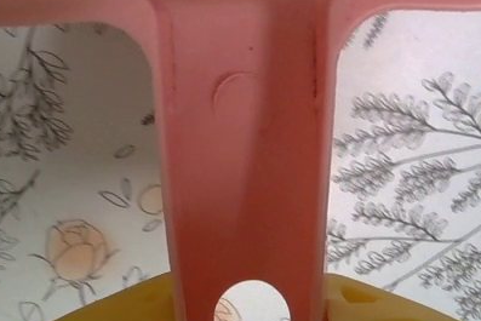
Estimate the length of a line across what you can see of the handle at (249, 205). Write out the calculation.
True span: about 2.4 cm
Endpoints: (166, 206), (325, 205)
Span in pixels = sqrt((325 - 166)^2 + (206 - 205)^2) = 159 px
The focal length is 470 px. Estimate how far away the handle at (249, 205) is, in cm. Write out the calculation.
Distance = focal length * true span / span in pixels = 470 * 2.4 / 159 = 7.1 cm
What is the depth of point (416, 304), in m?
0.075
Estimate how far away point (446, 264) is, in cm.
13.4
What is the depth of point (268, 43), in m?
0.068
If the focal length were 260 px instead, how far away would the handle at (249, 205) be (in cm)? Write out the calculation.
Distance = focal length * true span / span in pixels = 260 * 2.4 / 159 = 3.9 cm
